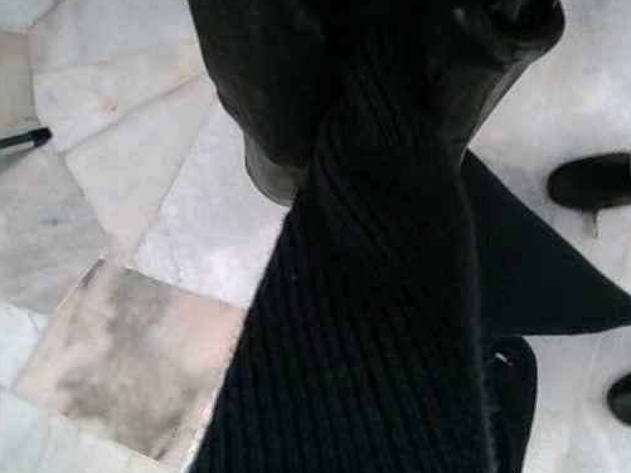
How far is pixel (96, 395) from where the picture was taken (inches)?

34 inches

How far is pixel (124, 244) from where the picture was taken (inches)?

33 inches

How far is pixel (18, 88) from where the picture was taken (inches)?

35 inches

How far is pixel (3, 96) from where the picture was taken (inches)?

36 inches

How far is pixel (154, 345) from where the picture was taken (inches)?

33 inches

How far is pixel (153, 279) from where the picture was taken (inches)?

33 inches

